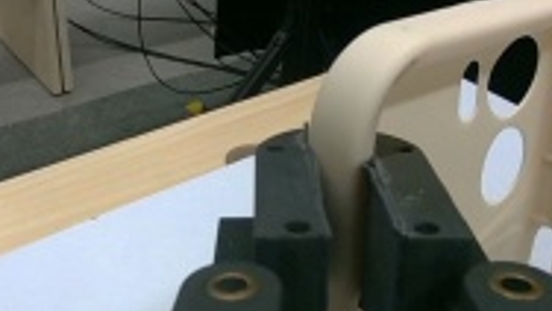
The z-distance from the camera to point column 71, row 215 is 46.1 cm.
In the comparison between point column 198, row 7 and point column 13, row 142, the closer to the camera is point column 13, row 142.
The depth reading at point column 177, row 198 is 45.5 cm.
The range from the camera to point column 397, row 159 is 9.7 cm.
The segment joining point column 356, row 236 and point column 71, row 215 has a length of 39.6 cm.
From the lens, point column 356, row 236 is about 10.0 cm away.
